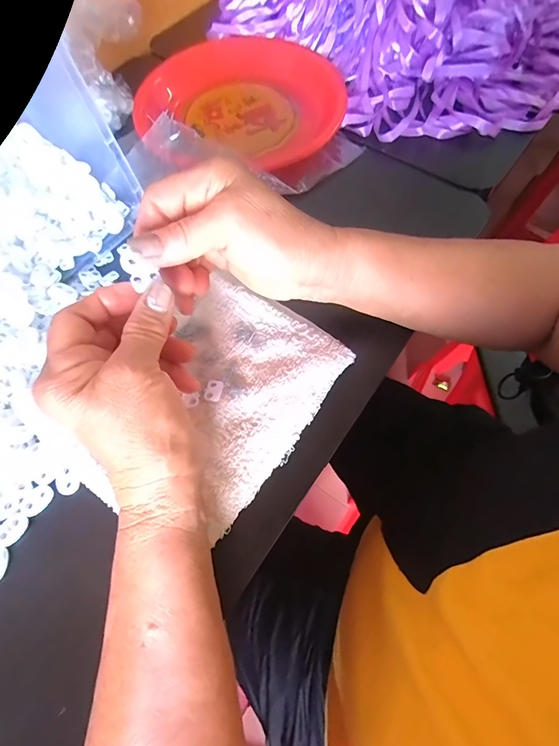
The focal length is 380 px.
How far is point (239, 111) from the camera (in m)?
0.420
